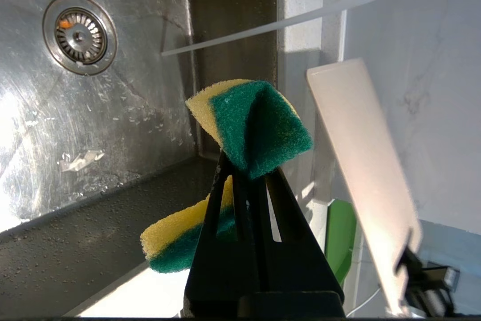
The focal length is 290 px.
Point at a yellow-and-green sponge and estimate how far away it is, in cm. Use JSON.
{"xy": [246, 115], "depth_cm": 10.9}
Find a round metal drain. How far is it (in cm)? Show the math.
Pixel: (78, 27)
Opposite edges: (44, 37), (115, 37)
Size in the image = 115 - 44 = 71 px
Real size ~ 11.2 cm
Depth = focal length * real size / size in the image = 290 * 11.2 / 71 = 45.7 cm
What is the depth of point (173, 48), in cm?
59.6
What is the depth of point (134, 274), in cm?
34.7
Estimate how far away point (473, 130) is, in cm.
52.8
